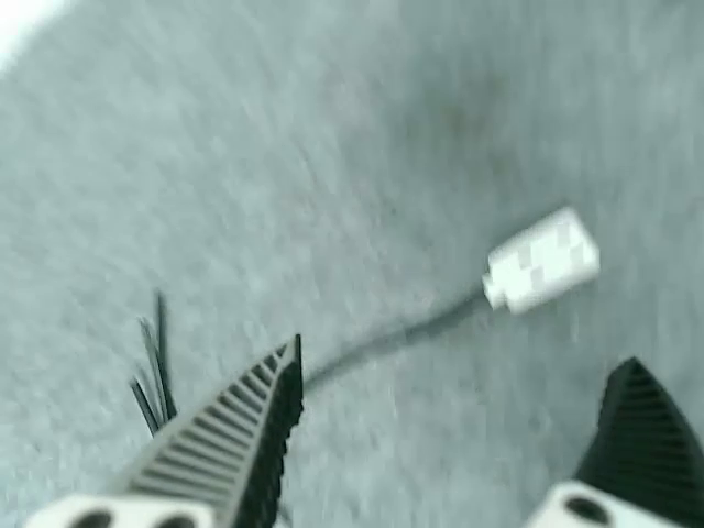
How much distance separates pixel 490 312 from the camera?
0.281m

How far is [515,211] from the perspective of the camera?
28.1 centimetres

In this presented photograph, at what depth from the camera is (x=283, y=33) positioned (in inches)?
12.49

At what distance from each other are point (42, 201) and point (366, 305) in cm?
25.2

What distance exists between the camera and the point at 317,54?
0.311 m

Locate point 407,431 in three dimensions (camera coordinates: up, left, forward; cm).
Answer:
(-9.6, -3.4, 28.9)

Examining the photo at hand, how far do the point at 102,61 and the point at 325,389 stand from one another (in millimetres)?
276

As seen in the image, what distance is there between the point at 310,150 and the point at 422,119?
2.81 inches

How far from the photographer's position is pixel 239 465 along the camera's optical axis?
0.278 feet

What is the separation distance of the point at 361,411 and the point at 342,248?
9.9cm

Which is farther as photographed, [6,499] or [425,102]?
[6,499]

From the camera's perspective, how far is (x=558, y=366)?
0.890 ft

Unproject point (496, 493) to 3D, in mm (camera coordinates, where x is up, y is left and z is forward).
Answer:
(-125, -81, 275)

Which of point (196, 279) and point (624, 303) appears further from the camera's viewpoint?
point (196, 279)

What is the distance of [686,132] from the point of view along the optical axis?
260 millimetres

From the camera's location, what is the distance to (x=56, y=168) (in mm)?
359

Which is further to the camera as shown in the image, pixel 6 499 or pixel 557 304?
pixel 6 499
